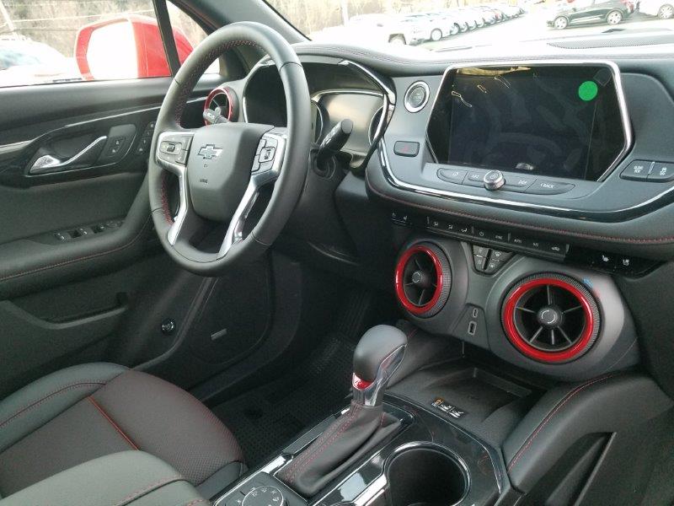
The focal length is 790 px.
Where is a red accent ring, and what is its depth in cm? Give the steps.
Pixel: (526, 345)
Edge pixels: (505, 307), (591, 337)
Size in pixels = √((591 − 505)² + (337 − 307)²) = 91 px
Actual size ≈ 10.6 cm
Depth = focal length × actual size ÷ size in pixels = 790 × 10.6 ÷ 91 = 92.0 cm
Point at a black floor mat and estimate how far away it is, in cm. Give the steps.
Pixel: (291, 400)
Edge pixels: (238, 440), (353, 349)
Size in pixels = √((353 − 238)² + (440 − 349)²) = 147 px
Actual size ≈ 24.3 cm
Depth = focal length × actual size ÷ size in pixels = 790 × 24.3 ÷ 147 = 130.6 cm
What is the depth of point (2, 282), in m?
1.070
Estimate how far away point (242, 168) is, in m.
0.968
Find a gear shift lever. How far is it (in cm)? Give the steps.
Pixel: (357, 416)
Edge pixels: (307, 497), (401, 331)
Size in pixels = √((401 − 307)² + (497 − 331)²) = 191 px
Actual size ≈ 21.5 cm
Depth = focal length × actual size ÷ size in pixels = 790 × 21.5 ÷ 191 = 88.9 cm
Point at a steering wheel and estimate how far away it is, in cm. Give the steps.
Pixel: (229, 159)
Edge pixels: (199, 273), (264, 25)
Size in pixels = √((264 − 199)² + (273 − 25)²) = 256 px
Actual size ≈ 31.5 cm
Depth = focal length × actual size ÷ size in pixels = 790 × 31.5 ÷ 256 = 97.2 cm
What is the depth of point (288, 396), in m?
1.327
